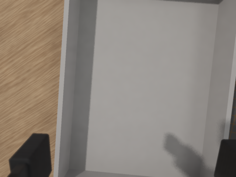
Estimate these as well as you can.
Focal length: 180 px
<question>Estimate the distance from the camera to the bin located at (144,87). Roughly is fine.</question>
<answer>11 inches</answer>
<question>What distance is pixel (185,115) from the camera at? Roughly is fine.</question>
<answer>11 inches</answer>
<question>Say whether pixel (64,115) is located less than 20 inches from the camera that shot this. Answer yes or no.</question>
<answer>yes</answer>
